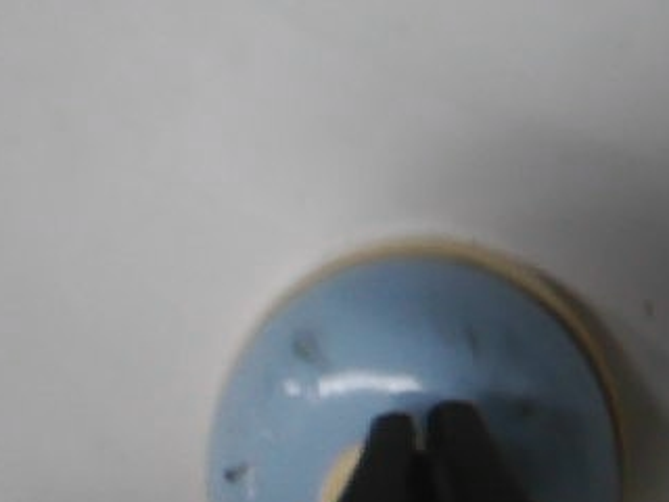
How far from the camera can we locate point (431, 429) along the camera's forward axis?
111 mm

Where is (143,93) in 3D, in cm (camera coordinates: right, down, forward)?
(-3.2, -2.6, 17.3)

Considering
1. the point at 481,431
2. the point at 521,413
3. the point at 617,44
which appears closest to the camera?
the point at 481,431

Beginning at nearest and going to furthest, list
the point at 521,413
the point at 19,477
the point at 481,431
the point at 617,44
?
the point at 481,431 < the point at 521,413 < the point at 617,44 < the point at 19,477

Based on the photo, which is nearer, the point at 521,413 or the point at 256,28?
the point at 521,413

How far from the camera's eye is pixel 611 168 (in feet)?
0.524

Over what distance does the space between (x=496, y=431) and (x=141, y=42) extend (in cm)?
8.9

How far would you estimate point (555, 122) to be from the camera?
16.1 centimetres

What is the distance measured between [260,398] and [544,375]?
0.038m

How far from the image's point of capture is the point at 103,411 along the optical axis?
0.578ft

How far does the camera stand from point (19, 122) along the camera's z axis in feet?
0.584

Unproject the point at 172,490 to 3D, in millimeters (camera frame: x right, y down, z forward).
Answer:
(-26, 39, 175)

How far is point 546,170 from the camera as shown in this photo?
16.1 centimetres

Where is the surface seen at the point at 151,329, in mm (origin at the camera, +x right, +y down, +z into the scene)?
(-30, 13, 174)

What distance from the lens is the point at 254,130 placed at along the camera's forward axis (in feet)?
0.554

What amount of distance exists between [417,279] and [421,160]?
3.1 centimetres

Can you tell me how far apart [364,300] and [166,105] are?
56 mm

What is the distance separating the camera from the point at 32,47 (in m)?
0.177

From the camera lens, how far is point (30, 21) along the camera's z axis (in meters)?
0.177

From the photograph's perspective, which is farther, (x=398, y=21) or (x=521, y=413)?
(x=398, y=21)

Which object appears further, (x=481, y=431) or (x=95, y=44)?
(x=95, y=44)

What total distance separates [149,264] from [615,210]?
0.076 m

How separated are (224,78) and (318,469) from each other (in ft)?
0.228
